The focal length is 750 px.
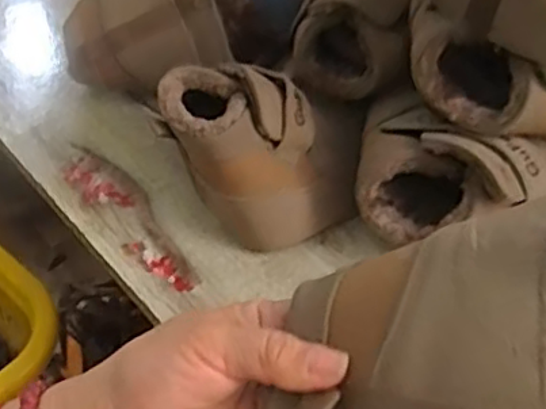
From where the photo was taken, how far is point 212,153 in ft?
1.77

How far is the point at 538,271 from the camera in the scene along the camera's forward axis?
0.938 ft

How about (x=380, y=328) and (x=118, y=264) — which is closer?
(x=380, y=328)

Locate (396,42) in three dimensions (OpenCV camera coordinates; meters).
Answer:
(0.098, -0.134, 0.649)

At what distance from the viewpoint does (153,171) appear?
65.4 cm

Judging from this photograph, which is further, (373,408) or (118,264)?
(118,264)

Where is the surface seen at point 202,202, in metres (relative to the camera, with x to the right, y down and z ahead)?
(-0.061, -0.002, 0.630)

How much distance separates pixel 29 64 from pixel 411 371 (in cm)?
55.9

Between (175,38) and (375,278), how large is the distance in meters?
0.40

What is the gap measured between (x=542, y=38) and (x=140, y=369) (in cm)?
37.0

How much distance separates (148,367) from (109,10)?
43.6 centimetres

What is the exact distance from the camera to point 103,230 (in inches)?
23.70

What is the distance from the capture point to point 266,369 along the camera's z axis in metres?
0.30

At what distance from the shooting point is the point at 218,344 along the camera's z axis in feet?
1.00

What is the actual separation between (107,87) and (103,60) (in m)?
0.04

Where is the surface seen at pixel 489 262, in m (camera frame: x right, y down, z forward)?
(0.079, 0.022, 0.294)

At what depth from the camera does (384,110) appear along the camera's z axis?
2.120 ft

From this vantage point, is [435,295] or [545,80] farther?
[545,80]

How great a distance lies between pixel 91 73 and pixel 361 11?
241mm

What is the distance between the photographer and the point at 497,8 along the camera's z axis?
0.53 meters

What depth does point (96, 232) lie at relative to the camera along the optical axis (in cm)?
59.9
